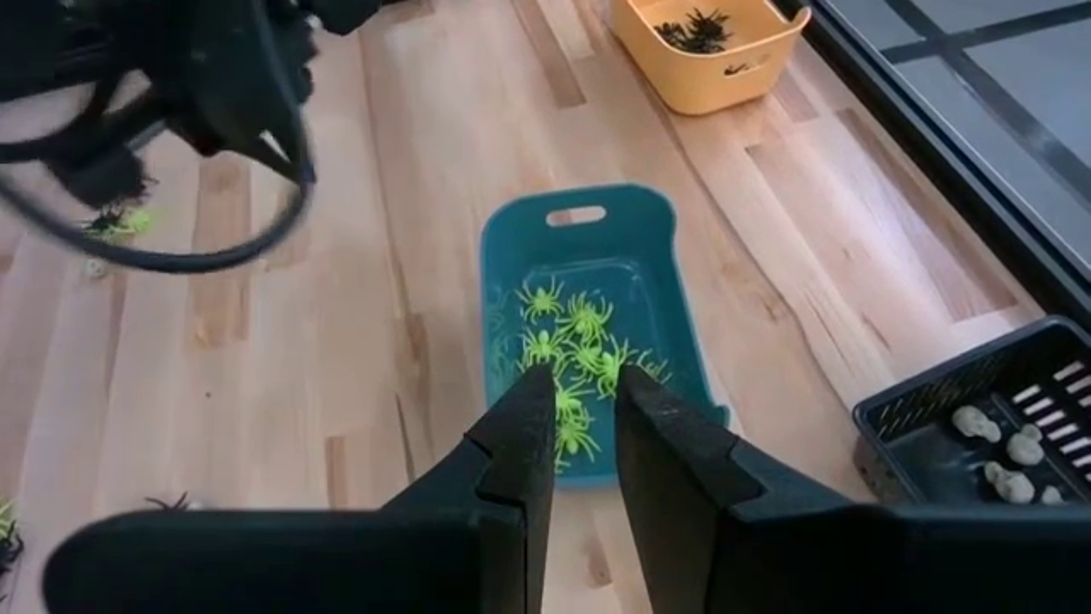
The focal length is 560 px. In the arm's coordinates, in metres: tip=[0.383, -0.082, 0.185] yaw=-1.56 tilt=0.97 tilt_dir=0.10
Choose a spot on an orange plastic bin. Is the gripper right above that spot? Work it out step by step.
Orange plastic bin: pixel (703, 84)
Spot straight below the gripper: (613, 562)
Error right in the picture ≈ 0.079 m
Error up in the picture ≈ 0.288 m
Picture right, in the arm's axes = (cos(yaw), sin(yaw)) = (cos(-1.56), sin(-1.56)) = (0.011, -1.000)
Picture up, in the arm's axes = (-sin(yaw), cos(yaw)) = (1.000, 0.011)
Move = error right * picture right + error up * picture up = 0.079 * (0.011, -1.000) + 0.288 * (1.000, 0.011) = (0.289, -0.076) m
Target = tip + move = (0.383, -0.082) + (0.289, -0.076) = (0.672, -0.158) m
Length of the move = sqrt(0.289^2 + (-0.076)^2) = 0.299 m
Lined up (within 0.02 m)? 0.299 >= 0.02, so no
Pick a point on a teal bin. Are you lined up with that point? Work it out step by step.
Teal bin: pixel (604, 258)
Spot straight below the gripper: (613, 562)
Error right in the picture ≈ 0.005 m
Error up in the picture ≈ 0.166 m
Picture right, in the arm's axes = (cos(yaw), sin(yaw)) = (cos(-1.56), sin(-1.56)) = (0.011, -1.000)
Picture up, in the arm's axes = (-sin(yaw), cos(yaw)) = (1.000, 0.011)
Move = error right * picture right + error up * picture up = 0.005 * (0.011, -1.000) + 0.166 * (1.000, 0.011) = (0.166, -0.003) m
Target = tip + move = (0.383, -0.082) + (0.166, -0.003) = (0.549, -0.085) m
Length of the move = sqrt(0.166^2 + (-0.003)^2) = 0.166 m
Lined up (within 0.02 m)? 0.166 >= 0.02, so no
